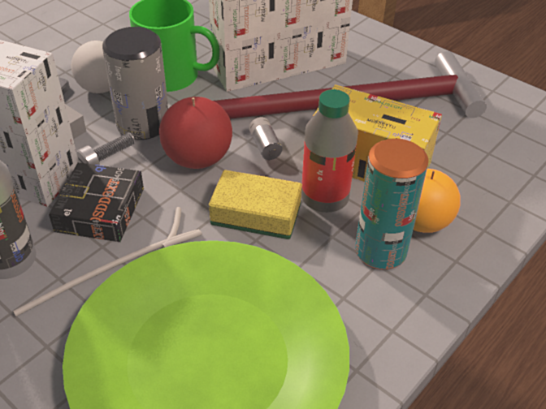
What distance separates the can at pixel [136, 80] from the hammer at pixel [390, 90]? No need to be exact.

32 cm

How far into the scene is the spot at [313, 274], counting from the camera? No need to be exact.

72 cm

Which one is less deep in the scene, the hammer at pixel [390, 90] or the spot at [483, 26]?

the hammer at pixel [390, 90]

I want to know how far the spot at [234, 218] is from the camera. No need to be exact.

74 cm

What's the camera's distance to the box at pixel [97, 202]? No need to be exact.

74 cm

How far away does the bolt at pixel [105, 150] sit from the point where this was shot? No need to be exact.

81 cm

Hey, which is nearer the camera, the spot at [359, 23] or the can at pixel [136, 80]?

the can at pixel [136, 80]

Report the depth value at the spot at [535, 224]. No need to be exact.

77 cm

